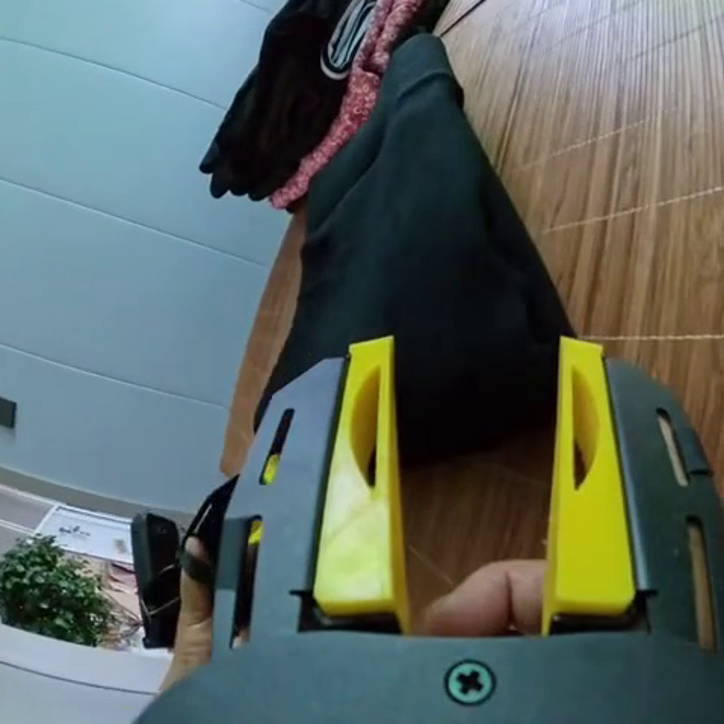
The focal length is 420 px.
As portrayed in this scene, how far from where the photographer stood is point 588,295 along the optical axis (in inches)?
6.24

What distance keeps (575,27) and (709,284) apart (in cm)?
23.2

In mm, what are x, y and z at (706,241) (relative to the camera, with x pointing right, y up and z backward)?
(118, 44, -110)

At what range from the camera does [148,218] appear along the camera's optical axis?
1391 mm

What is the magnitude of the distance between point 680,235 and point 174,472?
1624mm

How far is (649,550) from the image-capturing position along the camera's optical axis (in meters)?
0.055

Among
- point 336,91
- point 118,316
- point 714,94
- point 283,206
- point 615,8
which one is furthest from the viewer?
point 118,316

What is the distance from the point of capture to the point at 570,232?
177 mm

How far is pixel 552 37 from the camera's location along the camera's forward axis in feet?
0.760

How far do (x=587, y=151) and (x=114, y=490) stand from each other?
1677mm

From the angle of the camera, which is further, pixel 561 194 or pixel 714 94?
pixel 561 194

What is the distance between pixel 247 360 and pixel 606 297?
0.896m

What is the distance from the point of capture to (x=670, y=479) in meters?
0.063

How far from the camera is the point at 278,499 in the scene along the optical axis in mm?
81

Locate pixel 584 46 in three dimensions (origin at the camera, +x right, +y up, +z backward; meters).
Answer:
(0.127, 0.205, -0.197)

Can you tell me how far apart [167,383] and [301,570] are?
60.41 inches

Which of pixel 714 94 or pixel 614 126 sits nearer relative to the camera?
pixel 714 94

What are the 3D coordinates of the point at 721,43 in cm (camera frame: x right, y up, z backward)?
(14.8, 14.9, -10.7)

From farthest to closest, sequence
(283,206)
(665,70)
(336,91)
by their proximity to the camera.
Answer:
1. (283,206)
2. (336,91)
3. (665,70)

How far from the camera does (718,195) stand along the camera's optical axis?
0.106 metres

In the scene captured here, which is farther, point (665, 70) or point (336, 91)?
point (336, 91)

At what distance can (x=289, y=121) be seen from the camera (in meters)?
0.611

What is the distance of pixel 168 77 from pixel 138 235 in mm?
623
